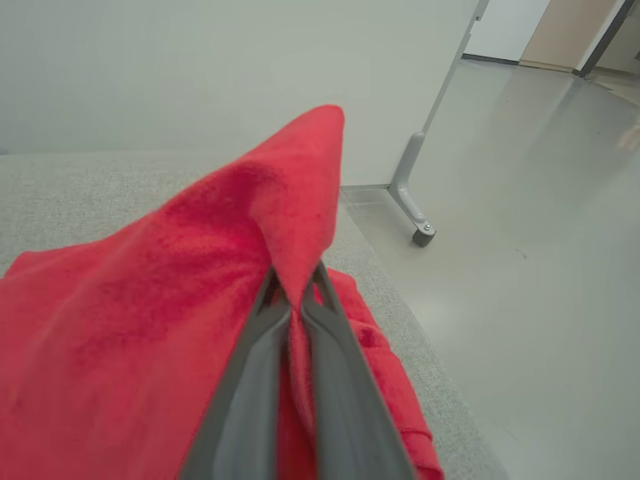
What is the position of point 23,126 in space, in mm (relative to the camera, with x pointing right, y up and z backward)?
(-536, 207, -528)

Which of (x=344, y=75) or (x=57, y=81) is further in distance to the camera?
(x=344, y=75)

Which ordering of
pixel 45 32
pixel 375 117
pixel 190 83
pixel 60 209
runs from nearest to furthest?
pixel 60 209, pixel 45 32, pixel 190 83, pixel 375 117

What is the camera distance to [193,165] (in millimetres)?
342

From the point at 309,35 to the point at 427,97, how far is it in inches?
12.94

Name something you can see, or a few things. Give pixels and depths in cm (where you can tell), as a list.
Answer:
- garment (125, 320)
- pale wall (158, 67): 55.6 cm
- glossy grey floor (558, 267)
- caster (422, 237)

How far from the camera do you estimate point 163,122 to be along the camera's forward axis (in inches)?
24.63

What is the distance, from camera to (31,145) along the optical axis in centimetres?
54.8

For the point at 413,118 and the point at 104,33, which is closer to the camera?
the point at 104,33

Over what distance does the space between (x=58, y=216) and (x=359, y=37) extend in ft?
2.078

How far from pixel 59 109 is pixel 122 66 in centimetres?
14.1

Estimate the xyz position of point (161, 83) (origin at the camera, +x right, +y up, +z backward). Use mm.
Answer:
(-291, 290, -576)

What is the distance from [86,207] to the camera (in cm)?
24.9

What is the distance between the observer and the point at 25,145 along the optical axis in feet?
1.787

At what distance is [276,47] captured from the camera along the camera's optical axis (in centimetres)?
61.4

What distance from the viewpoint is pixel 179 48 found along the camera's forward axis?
1.806 feet

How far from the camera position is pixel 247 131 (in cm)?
70.9

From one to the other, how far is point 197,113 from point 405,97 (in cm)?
46.7
